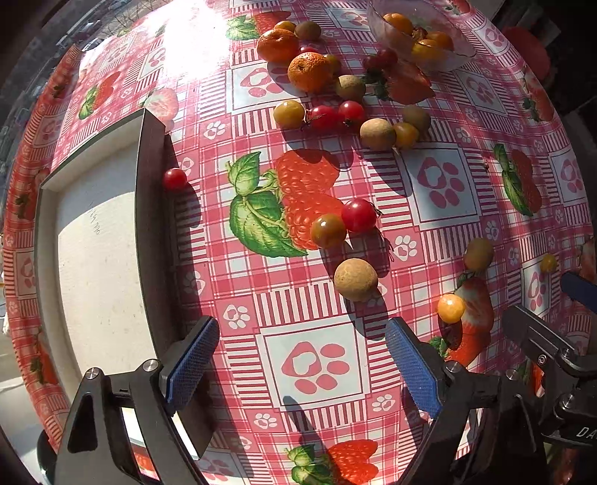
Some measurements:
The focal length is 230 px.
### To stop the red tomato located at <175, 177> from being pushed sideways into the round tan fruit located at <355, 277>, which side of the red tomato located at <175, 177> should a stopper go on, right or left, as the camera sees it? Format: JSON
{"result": "right"}

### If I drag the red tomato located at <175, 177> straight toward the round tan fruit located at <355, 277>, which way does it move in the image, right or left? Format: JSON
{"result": "right"}

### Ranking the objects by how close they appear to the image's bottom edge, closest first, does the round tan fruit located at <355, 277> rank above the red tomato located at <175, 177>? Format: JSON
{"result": "yes"}

